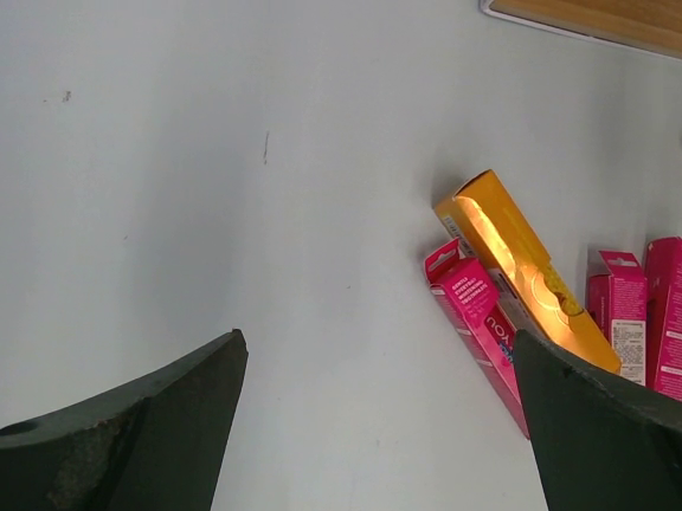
(1) If someone blew on the pink carton at <462, 286> from the side facing away from the middle of the photo, which way would it drift in the image, right or left?
Solution: Left
(2) Sliding the pink carton at <462, 286> straight sideways out of the frame, which way is the longer trip, left or right?
Solution: Left
